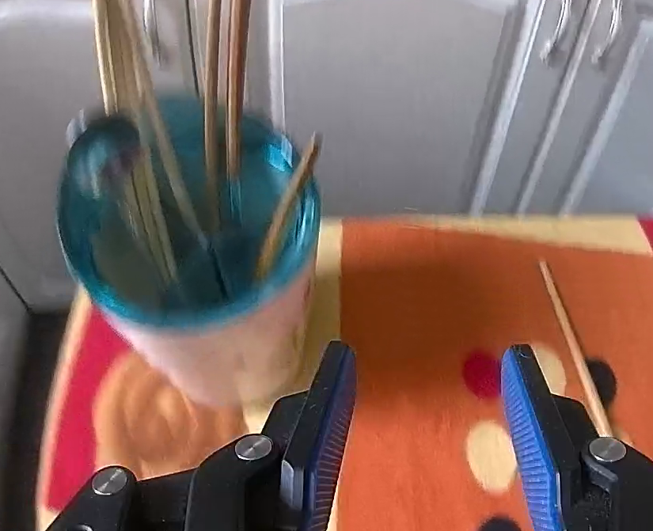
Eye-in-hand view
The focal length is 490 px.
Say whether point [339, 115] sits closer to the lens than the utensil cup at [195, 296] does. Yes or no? no
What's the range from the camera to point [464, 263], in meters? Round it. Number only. 0.34
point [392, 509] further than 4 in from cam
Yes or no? yes
